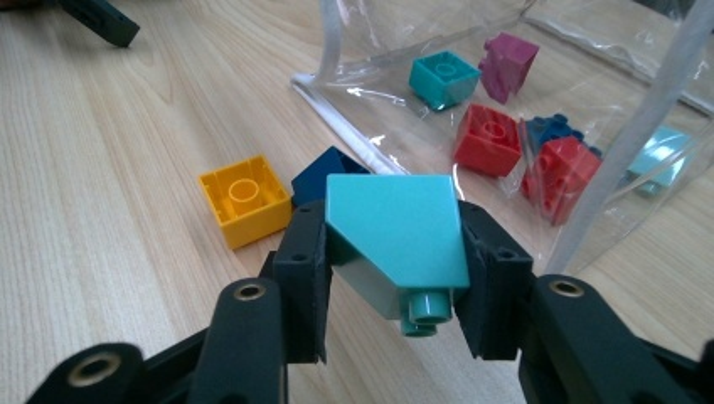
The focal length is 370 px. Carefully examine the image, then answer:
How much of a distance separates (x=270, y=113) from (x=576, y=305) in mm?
205

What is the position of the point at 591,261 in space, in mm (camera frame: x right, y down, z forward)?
(115, 29, 178)

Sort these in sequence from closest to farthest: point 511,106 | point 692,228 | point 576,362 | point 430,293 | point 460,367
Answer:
point 576,362 → point 430,293 → point 460,367 → point 692,228 → point 511,106

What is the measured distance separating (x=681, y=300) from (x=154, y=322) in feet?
0.763

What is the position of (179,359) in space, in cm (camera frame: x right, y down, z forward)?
(-3.0, 2.7, 6.2)

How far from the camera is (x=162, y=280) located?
6.17 inches

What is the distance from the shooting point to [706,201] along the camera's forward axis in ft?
0.689

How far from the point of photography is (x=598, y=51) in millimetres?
309

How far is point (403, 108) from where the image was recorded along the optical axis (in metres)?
0.242

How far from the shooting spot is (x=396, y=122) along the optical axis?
23.3 cm

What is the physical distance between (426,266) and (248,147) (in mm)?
156

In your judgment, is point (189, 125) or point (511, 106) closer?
point (189, 125)

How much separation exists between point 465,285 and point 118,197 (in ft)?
0.577

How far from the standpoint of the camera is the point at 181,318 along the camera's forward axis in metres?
0.147

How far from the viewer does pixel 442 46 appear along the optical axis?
298 millimetres

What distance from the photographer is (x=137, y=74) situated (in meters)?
0.247

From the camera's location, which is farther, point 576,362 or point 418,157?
point 418,157

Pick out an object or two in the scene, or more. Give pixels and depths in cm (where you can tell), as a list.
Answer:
- yellow brick [245, 199]: 16.8 cm
- dark blue brick [325, 172]
- teal sloped brick [394, 241]: 8.8 cm
